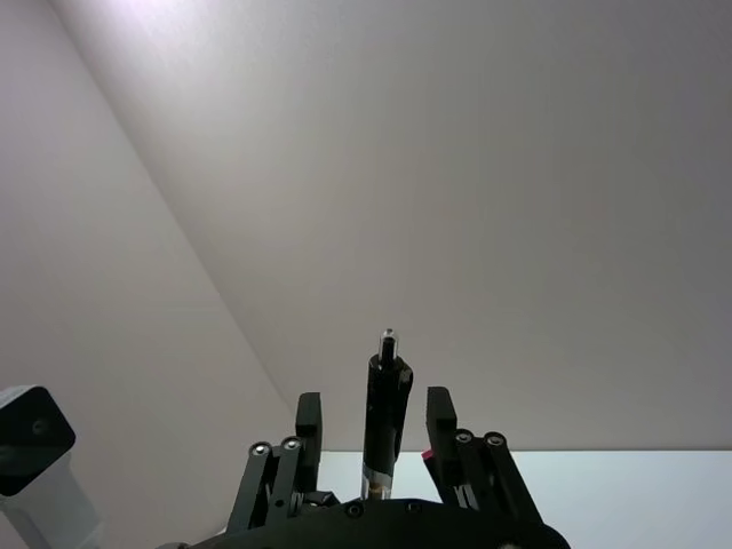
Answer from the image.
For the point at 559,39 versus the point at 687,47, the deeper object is the point at 559,39.
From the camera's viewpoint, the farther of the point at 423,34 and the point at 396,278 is the point at 396,278.
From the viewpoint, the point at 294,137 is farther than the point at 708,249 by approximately 27.6 centimetres.
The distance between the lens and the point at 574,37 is 33.7 centimetres.
